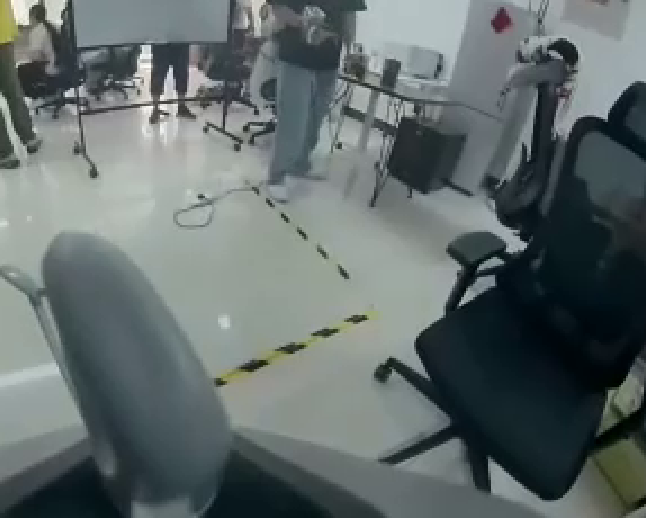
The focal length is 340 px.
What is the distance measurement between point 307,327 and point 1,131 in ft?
8.474

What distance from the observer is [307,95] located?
6.309 ft

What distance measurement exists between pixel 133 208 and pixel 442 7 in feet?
11.449

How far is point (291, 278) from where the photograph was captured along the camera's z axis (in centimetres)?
163.2

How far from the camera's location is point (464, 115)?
2881 mm

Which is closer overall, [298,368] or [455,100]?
[298,368]

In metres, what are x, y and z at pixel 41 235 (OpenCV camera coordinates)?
(-1.438, -0.136, 1.358)

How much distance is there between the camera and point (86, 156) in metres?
2.000

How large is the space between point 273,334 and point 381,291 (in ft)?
2.075

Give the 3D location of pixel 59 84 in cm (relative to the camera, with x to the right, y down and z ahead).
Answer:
(-261.4, -197.4, 263.8)

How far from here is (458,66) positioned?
9.031 feet

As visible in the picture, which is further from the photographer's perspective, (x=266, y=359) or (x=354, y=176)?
(x=354, y=176)

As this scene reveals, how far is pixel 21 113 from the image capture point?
1.797 metres

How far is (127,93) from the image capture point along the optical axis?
12.184 ft

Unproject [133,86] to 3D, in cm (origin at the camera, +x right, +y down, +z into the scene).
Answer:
(-239.3, -245.5, 388.3)

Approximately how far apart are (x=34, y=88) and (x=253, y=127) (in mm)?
2525

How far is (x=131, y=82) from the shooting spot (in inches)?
155.54

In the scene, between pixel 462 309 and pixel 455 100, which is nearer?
pixel 462 309

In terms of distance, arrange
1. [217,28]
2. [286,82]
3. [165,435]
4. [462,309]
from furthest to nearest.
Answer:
[217,28], [286,82], [462,309], [165,435]

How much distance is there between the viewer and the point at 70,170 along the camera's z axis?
1.955 metres

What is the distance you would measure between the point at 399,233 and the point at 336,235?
45.4cm

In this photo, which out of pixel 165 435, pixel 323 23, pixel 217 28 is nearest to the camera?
pixel 165 435

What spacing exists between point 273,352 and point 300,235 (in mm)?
837
